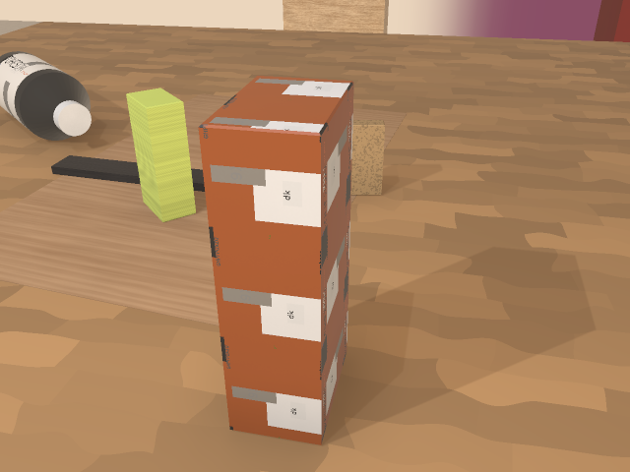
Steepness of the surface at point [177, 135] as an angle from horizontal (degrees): 90 deg
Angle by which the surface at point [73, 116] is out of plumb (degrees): 0 deg
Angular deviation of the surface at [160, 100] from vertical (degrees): 88 deg
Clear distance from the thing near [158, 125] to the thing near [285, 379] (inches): 6.4 inches
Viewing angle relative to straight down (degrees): 60 deg
